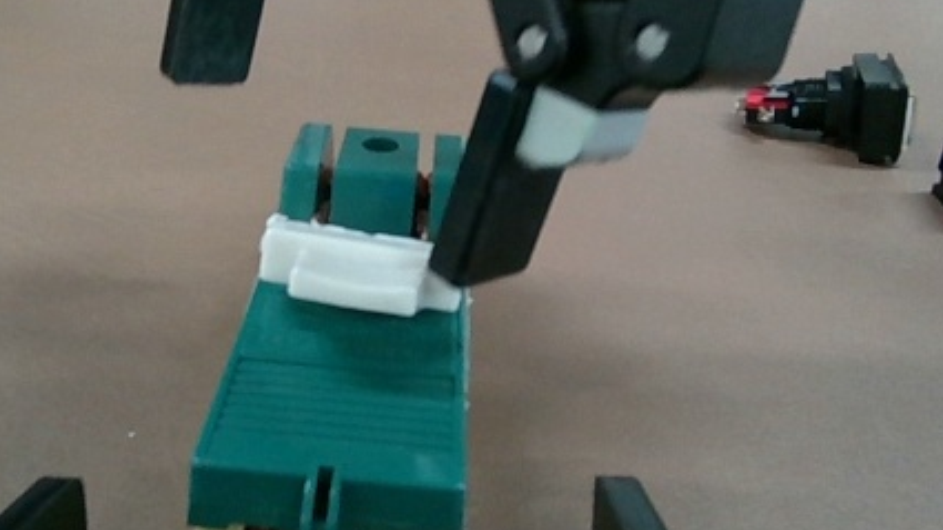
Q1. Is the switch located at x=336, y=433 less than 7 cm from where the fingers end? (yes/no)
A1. Yes.

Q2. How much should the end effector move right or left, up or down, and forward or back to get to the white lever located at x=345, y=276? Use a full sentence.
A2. In gripper coordinates, the offset from the fingertips to the white lever located at x=345, y=276 is 0.1 cm right, 4.9 cm up and 0.3 cm back.

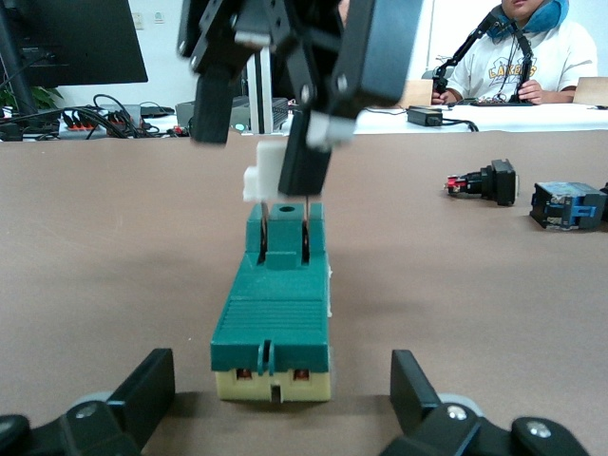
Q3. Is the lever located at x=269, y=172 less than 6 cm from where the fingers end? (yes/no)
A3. No.

